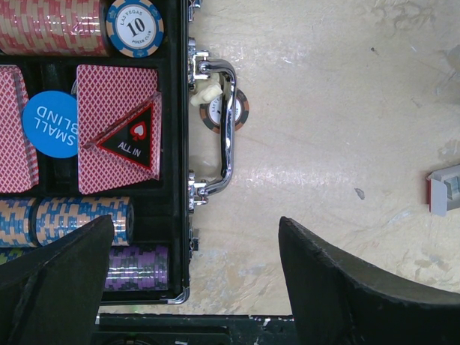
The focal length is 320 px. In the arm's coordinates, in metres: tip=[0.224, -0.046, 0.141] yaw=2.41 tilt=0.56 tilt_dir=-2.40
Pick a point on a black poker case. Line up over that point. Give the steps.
Black poker case: at (169, 227)
Going straight down, the gripper lands at: (193, 155)
Gap right in the image ≈ -0.020 m
Gap up in the image ≈ -0.057 m
Image right, in the arm's axes = (cos(yaw), sin(yaw)) = (cos(2.41), sin(2.41)) = (-0.744, 0.668)
Image up, in the arm's axes = (-sin(yaw), cos(yaw)) = (-0.668, -0.744)
Move = gap right × image right + gap up × image up = -0.020 × (-0.744, 0.668) + (-0.057) × (-0.668, -0.744) = (0.053, 0.029) m
Target = tip + move = (0.224, -0.046) + (0.053, 0.029) = (0.277, -0.017) m
Distance to move = √(0.053² + 0.029²) = 0.060 m
Lined up before moving (within 0.02 m)? 0.060 ≥ 0.02, so no
